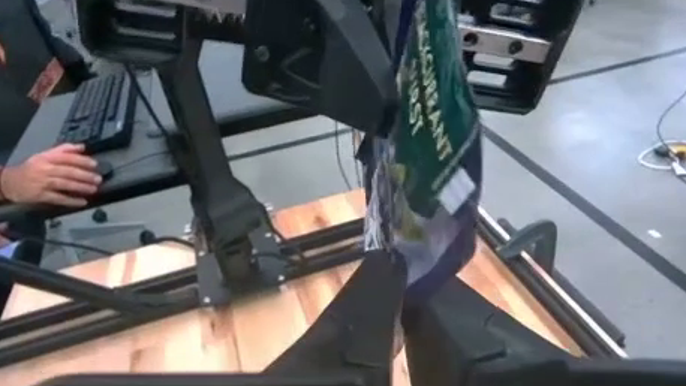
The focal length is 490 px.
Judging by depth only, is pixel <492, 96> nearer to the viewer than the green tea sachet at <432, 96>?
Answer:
nope
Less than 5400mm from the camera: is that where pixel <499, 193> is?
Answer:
yep
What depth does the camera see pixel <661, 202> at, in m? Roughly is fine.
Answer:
2.08m
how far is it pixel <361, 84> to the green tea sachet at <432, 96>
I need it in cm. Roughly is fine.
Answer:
3cm
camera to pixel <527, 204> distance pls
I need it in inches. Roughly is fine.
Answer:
86in
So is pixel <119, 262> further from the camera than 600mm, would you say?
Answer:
yep
